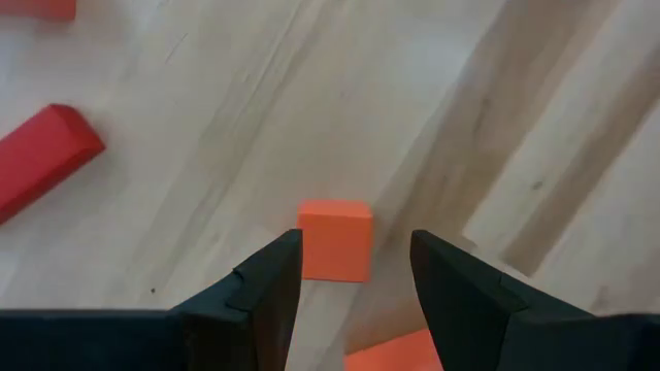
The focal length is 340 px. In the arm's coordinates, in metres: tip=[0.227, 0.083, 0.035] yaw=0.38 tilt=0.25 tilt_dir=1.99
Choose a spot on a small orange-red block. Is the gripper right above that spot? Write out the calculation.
Small orange-red block: pixel (335, 240)
Going straight down, the gripper lands at: (359, 232)
Offset right in the picture ≈ -0.009 m
Offset up in the picture ≈ -0.003 m
Picture right, in the arm's axes = (cos(yaw), sin(yaw)) = (cos(0.38), sin(0.38)) = (0.929, 0.371)
Picture up, in the arm's axes = (-sin(yaw), cos(yaw)) = (-0.371, 0.929)
Move = offset right × picture right + offset up × picture up = -0.009 × (0.929, 0.371) + (-0.003) × (-0.371, 0.929) = (-0.007, -0.006) m
Goal = tip + move = (0.227, 0.083) + (-0.007, -0.006) = (0.220, 0.077) m
Distance to move = √((-0.007)² + (-0.006)²) = 0.009 m
Lined up (within 0.02 m)? 0.009 < 0.02, so yes
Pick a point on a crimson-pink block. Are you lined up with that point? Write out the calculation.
Crimson-pink block: pixel (41, 155)
Going straight down, the gripper lands at: (359, 232)
Offset right in the picture ≈ -0.137 m
Offset up in the picture ≈ 0.032 m
Picture right, in the arm's axes = (cos(yaw), sin(yaw)) = (cos(0.38), sin(0.38)) = (0.929, 0.371)
Picture up, in the arm's axes = (-sin(yaw), cos(yaw)) = (-0.371, 0.929)
Move = offset right × picture right + offset up × picture up = -0.137 × (0.929, 0.371) + 0.032 × (-0.371, 0.929) = (-0.139, -0.021) m
Goal = tip + move = (0.227, 0.083) + (-0.139, -0.021) = (0.088, 0.062) m
Distance to move = √((-0.139)² + (-0.021)²) = 0.141 m
Lined up (within 0.02 m)? 0.141 ≥ 0.02, so no
